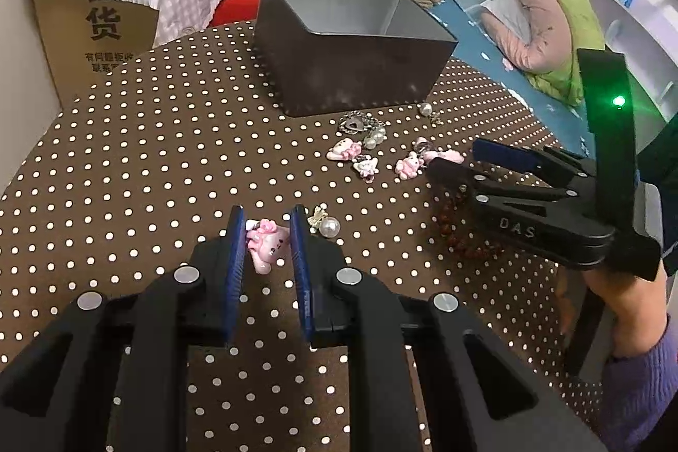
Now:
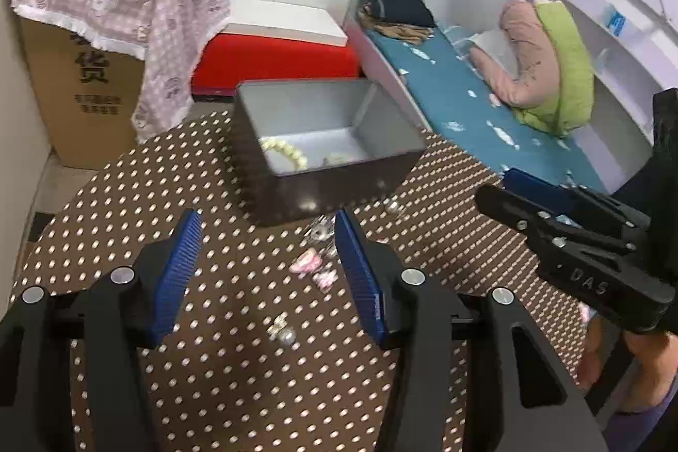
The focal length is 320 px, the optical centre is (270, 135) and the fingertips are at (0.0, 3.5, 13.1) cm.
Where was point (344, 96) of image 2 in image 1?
[370, 2]
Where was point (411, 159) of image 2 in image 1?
[441, 57]
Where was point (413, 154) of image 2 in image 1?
[446, 45]
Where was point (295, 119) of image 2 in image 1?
[324, 14]
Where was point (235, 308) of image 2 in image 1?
[268, 196]
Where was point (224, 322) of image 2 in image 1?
[256, 211]
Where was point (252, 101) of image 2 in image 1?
out of view
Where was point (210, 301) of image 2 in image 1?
[239, 188]
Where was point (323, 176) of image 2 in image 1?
[357, 67]
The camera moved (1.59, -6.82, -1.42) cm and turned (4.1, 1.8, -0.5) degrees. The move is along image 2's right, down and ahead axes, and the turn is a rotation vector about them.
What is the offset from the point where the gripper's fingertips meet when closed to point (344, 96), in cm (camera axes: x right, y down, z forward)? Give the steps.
Same point in image 1: (370, 2)
Lens distortion: too large to triangulate
Depth by eye: about 30.1 cm
Right of the camera: about 7.2 cm
Down from the camera: about -3.8 cm
Offset = (right, down, depth) - fingertips = (7.2, -3.8, 30.1) - (0.0, 3.5, 13.1) = (7.2, -7.3, 17.0) cm
Between the fingers? no
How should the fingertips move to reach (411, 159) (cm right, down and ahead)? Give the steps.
Same point in image 1: (441, 57)
Lens distortion: too large to triangulate
Depth by eye: about 24.2 cm
Right of the camera: about 11.5 cm
Down from the camera: about 2.0 cm
Offset = (right, down, depth) - fingertips = (11.5, 2.0, 24.2) - (0.0, 3.5, 13.1) = (11.5, -1.5, 11.1) cm
Between the fingers? no
